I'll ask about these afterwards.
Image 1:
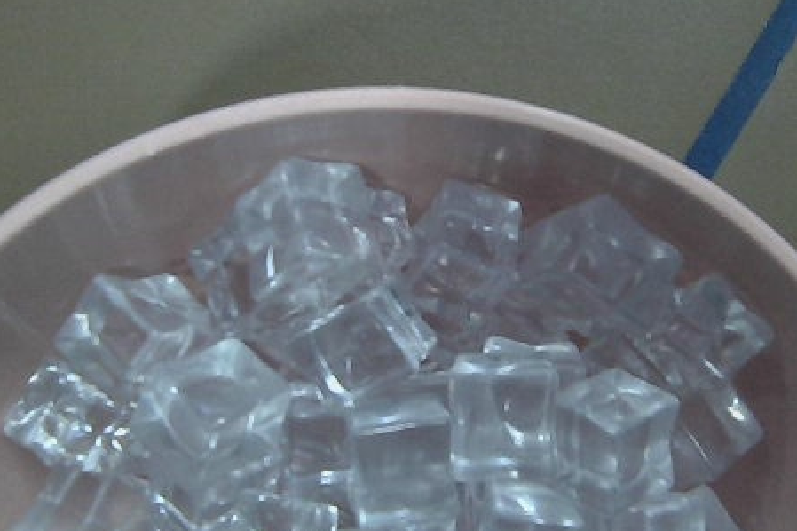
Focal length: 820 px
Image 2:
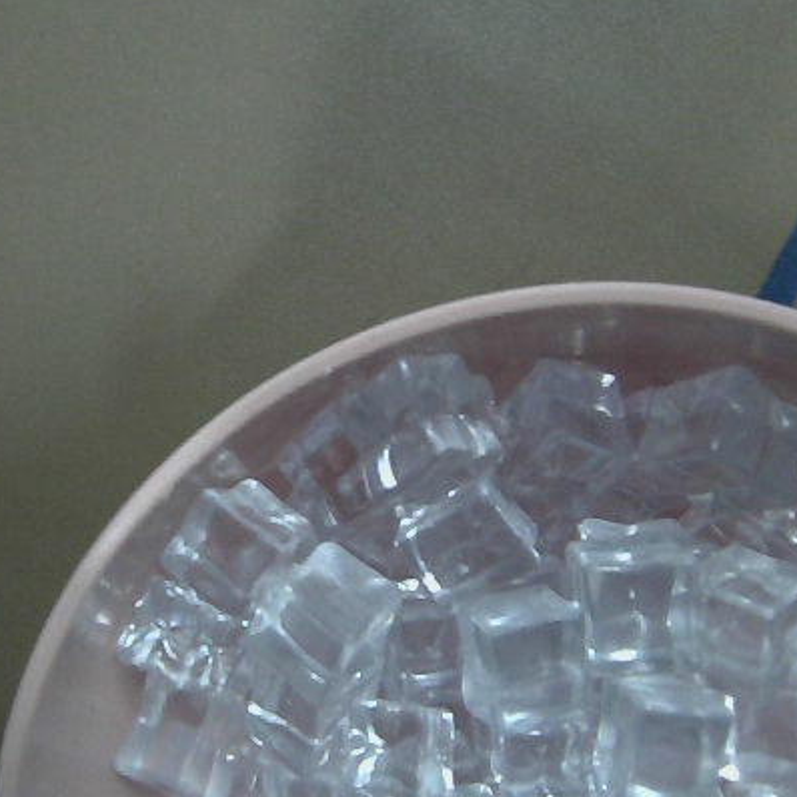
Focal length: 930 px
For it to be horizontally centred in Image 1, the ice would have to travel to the left.
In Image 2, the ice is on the left.
